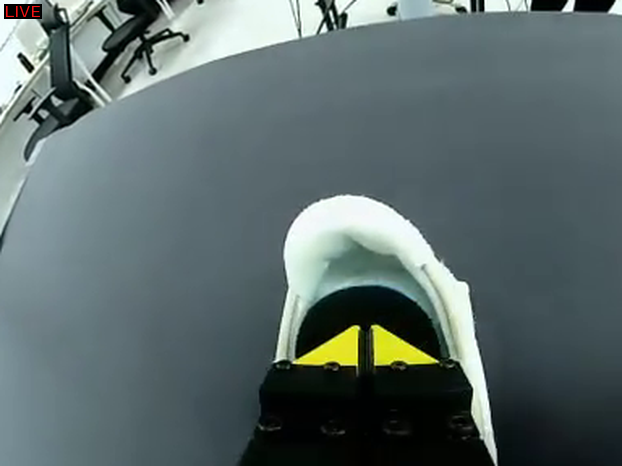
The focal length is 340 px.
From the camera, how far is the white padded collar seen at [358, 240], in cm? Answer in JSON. {"result_cm": 11.4}
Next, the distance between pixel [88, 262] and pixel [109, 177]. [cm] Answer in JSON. {"result_cm": 12.3}
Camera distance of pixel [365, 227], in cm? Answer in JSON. {"result_cm": 10.9}
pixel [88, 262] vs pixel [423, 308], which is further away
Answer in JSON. {"result": "pixel [88, 262]"}
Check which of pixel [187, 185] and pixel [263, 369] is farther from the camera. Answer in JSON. {"result": "pixel [187, 185]"}
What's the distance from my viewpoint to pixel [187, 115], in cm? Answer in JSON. {"result_cm": 38.9}
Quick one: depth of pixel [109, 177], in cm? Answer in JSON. {"result_cm": 39.8}
